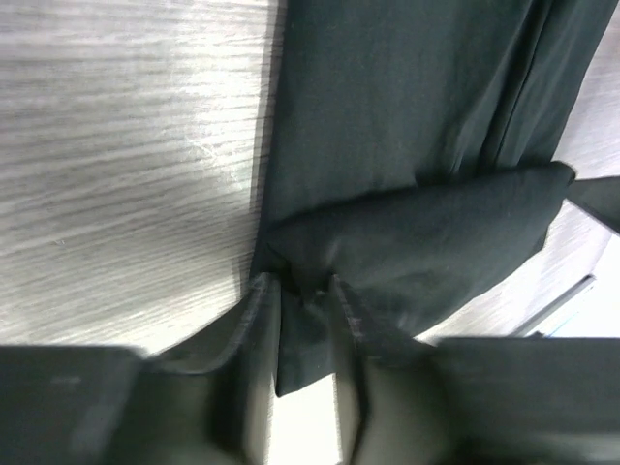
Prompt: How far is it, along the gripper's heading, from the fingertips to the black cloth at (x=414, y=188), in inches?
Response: Approximately 2.5 in.

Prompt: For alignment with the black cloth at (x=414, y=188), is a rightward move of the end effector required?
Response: Yes.

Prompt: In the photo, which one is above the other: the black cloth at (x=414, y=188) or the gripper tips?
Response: The black cloth at (x=414, y=188).

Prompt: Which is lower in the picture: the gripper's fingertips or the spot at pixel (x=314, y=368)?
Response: The spot at pixel (x=314, y=368).

